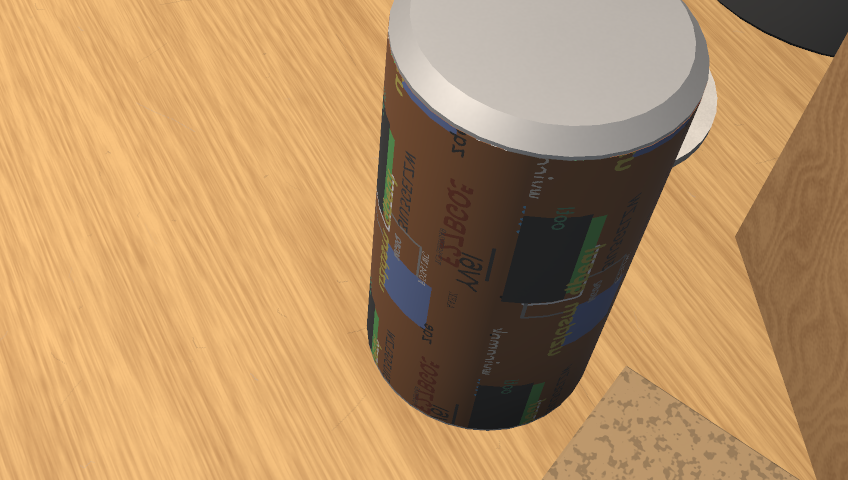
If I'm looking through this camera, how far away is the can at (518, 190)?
About 19.3 cm.
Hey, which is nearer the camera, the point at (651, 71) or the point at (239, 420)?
The point at (651, 71) is in front.
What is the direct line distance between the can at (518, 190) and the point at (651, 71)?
That's roughly 3.5 cm.
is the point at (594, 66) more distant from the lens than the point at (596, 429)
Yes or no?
no
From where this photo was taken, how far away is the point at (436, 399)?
26.7 cm, roughly.
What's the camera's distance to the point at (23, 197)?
About 31.5 cm from the camera.
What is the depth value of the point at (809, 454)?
It's 28.3 cm away.
